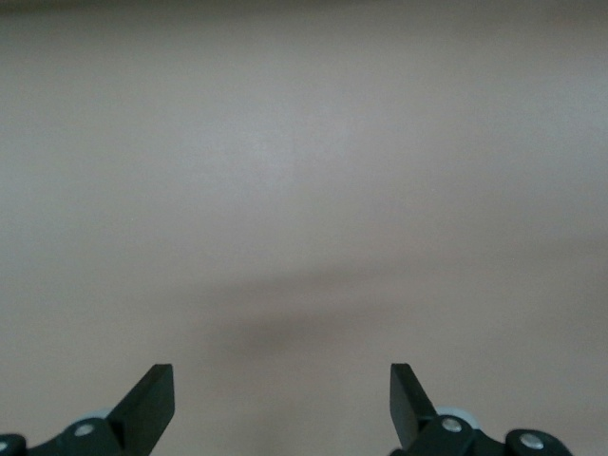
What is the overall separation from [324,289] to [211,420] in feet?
0.996

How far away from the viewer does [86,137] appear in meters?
0.574

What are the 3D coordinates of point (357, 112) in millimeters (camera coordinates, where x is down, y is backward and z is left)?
(-193, -592, -82)

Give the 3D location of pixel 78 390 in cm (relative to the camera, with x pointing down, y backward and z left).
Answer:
(27.0, -62.0, 38.8)

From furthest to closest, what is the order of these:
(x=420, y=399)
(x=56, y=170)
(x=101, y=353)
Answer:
1. (x=101, y=353)
2. (x=56, y=170)
3. (x=420, y=399)

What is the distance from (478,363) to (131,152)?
69.0cm

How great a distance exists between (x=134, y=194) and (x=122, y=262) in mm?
114

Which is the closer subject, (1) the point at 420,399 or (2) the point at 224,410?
(1) the point at 420,399

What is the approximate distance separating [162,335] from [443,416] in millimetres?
592

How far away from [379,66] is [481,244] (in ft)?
1.124

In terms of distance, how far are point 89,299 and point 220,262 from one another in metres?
0.225

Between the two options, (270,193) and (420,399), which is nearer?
(420,399)

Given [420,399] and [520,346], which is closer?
[420,399]

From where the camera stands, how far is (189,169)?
58.8cm

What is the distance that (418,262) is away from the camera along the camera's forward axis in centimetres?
62.6

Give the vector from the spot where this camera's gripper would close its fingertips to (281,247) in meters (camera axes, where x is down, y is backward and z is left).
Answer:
(-0.037, -0.446, 0.031)

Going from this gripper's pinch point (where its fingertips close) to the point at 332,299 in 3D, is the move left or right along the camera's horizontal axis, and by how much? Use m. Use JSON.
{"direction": "right", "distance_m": 0.054}

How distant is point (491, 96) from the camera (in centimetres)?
60.0

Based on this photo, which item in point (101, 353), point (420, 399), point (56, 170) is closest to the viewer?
point (420, 399)

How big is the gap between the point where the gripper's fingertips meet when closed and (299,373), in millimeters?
506

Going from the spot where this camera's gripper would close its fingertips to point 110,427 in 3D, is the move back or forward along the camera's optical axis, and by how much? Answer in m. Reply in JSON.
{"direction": "back", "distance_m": 0.058}

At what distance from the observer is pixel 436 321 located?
639 millimetres

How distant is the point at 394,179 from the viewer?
607 millimetres

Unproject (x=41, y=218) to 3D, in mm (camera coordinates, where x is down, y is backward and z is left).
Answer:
(-21, -584, 425)

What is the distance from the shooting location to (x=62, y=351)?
0.610m

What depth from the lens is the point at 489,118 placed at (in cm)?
60.4

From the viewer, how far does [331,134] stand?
594 millimetres
